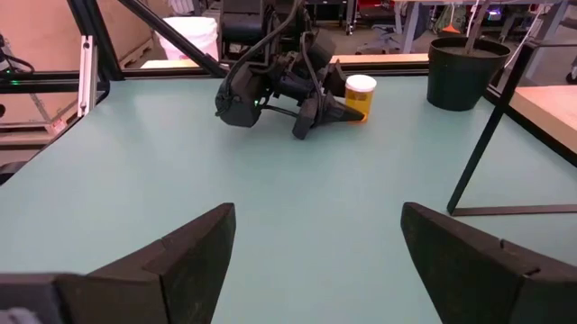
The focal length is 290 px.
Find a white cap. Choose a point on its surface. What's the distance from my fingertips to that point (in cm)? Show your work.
Where the fingertips would meet: pixel (318, 212), depth ~ 10.9 cm
White cap: pixel (361, 84), depth ~ 43.0 cm
Forward = object depth - fingertip depth = 43.0 - 10.9 = 32.1 cm
Right of the fingertips ~ 9.5 cm
Down from the fingertips ~ -13.5 cm
Distance = sqrt(forward**2 + right**2 + down**2) = sqrt(32.1**2 + 9.5**2 + (-13.5)**2) = 36.1 cm
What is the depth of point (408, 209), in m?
0.102
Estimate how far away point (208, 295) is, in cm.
8.1
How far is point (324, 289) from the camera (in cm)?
24.8
